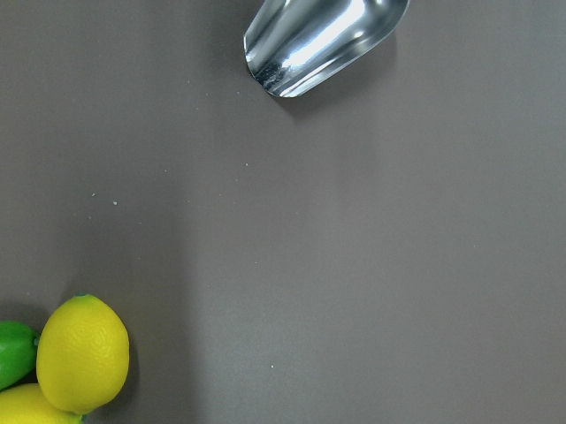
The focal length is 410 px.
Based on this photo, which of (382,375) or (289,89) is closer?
(289,89)

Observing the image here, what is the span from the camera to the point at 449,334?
0.374 m

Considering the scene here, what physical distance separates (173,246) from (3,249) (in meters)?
0.145

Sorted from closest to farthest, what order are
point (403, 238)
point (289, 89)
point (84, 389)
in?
point (84, 389) < point (289, 89) < point (403, 238)

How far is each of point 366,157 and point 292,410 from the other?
23.7cm

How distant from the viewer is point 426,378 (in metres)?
0.374

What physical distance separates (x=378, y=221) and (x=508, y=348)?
0.171 m

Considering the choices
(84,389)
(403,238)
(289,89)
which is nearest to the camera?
(84,389)

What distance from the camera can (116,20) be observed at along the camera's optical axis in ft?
1.157

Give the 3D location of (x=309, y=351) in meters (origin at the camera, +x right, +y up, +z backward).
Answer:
(0.022, -0.126, -0.368)

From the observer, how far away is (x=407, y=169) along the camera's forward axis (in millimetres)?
369

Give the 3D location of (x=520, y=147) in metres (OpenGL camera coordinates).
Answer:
(0.216, 0.057, -0.373)

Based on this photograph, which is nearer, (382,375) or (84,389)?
(84,389)

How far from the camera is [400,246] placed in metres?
0.370

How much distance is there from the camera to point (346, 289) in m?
0.368

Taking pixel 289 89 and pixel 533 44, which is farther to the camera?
pixel 533 44

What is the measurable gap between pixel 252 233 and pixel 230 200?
0.117 feet

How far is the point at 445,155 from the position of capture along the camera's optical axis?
1.214 feet

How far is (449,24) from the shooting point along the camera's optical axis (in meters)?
0.368

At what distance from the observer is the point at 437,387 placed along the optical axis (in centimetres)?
37.5

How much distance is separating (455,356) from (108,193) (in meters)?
0.345

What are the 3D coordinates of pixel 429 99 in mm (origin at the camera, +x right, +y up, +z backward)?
(131, 100, -368)

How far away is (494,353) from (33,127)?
1.506 feet
